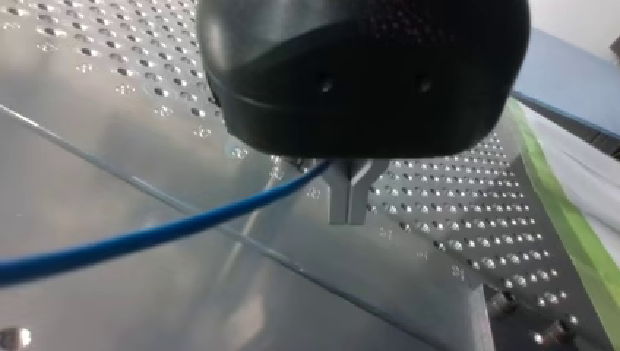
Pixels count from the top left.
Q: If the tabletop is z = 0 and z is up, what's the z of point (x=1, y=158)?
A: 0.0 centimetres
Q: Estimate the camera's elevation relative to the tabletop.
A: 10.5 centimetres
